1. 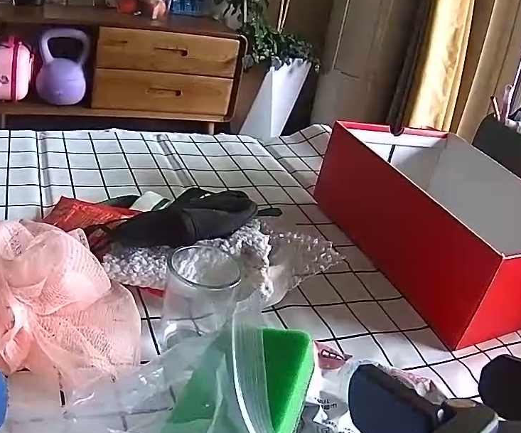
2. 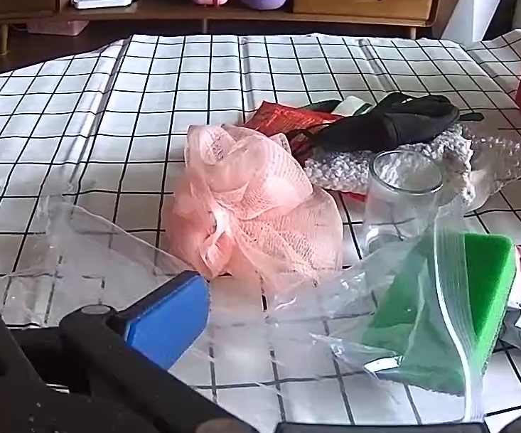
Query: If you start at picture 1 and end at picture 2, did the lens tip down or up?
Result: down
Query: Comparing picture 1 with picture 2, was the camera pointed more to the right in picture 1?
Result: yes
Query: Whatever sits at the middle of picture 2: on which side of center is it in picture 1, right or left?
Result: left
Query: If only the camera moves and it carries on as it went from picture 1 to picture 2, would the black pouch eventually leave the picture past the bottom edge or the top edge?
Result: the top edge
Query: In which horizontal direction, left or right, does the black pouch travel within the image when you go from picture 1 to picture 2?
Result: right
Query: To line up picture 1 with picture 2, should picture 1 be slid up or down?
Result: up
